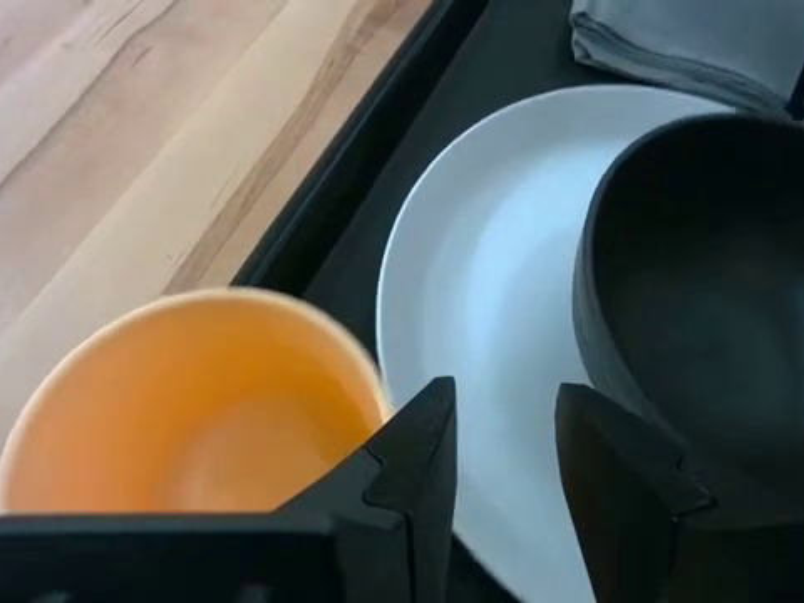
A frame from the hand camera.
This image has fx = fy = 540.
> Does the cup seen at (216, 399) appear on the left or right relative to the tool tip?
Left.
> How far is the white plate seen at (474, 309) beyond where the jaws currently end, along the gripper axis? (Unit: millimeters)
124 mm.
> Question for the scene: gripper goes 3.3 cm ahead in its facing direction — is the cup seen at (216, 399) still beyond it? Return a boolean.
True
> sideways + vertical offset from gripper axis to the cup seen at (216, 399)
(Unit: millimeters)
Left 96 mm; down 41 mm.
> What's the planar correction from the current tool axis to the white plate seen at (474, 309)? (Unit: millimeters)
Left 4 mm; down 26 mm.
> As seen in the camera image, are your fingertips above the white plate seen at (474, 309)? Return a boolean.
False.
